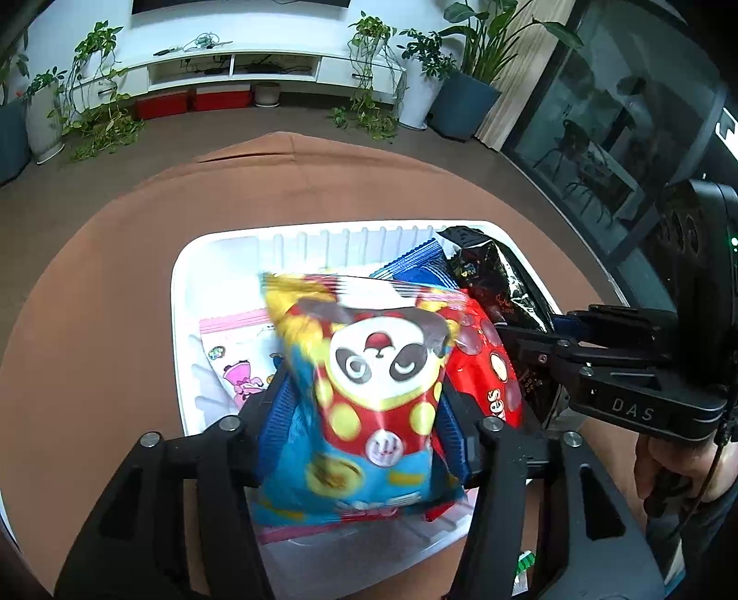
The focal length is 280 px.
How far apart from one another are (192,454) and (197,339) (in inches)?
3.24

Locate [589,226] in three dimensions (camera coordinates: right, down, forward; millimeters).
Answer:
(1842, -564, 1709)

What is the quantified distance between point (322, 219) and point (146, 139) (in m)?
1.464

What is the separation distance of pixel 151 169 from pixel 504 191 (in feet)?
6.351

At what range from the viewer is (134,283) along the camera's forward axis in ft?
0.529

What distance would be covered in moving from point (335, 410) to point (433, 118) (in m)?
2.168

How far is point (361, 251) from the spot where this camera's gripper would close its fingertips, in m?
0.094

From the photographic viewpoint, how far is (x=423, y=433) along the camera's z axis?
8.6 cm

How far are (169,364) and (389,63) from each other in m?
1.814

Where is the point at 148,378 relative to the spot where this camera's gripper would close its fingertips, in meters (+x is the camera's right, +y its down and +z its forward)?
(-0.129, 0.015, 0.003)

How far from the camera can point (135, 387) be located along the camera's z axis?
126 millimetres

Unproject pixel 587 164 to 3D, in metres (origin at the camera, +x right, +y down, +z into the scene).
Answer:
(1.825, -1.059, 1.567)

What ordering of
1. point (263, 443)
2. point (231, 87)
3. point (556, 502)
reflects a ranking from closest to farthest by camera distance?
point (556, 502) → point (263, 443) → point (231, 87)

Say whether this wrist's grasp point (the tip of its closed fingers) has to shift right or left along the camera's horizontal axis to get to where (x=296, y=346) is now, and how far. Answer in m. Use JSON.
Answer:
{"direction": "left", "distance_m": 0.023}

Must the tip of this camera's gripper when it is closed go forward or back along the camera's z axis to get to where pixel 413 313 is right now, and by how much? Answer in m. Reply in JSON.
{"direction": "back", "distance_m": 0.023}

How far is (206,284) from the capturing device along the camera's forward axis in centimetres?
15.6

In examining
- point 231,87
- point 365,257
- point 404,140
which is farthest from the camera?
point 404,140

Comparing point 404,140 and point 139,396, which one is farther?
point 404,140

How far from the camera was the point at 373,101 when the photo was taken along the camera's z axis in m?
1.476

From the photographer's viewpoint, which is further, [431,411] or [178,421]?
[178,421]

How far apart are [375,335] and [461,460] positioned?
51 millimetres

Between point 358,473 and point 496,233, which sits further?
point 496,233

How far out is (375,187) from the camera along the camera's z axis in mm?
303

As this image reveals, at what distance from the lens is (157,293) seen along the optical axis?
164 mm

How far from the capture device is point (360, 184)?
0.976 feet

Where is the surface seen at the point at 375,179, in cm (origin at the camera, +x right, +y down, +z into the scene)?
(1.6, -13.5, 31.2)

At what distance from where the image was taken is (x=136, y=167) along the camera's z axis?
856 millimetres
